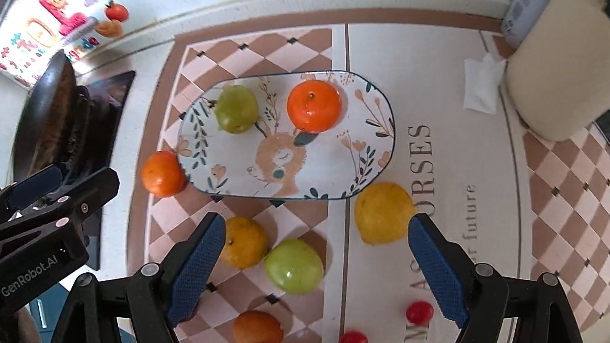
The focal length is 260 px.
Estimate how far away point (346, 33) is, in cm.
36.5
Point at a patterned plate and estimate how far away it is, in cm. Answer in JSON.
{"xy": [274, 160], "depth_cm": 31.0}
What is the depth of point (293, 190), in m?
0.281
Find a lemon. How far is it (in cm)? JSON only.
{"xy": [384, 208], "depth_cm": 22.7}
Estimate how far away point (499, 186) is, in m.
0.262
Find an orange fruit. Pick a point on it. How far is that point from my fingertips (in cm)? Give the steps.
Where the fingertips would meet: at (318, 217), depth ≈ 12.9 cm
Orange fruit: at (314, 101), depth ≈ 27.4 cm
Ahead = object depth − fingertip depth = 27.4 − 12.9 = 14.5 cm
Right of the fingertips ≈ -0.3 cm
Down from the fingertips ≈ -8.3 cm
Distance = √(ahead² + right² + down²) = √(14.5² + (-0.3)² + (-8.3)²) = 16.7 cm
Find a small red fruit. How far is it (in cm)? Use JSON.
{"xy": [419, 314], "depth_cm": 21.6}
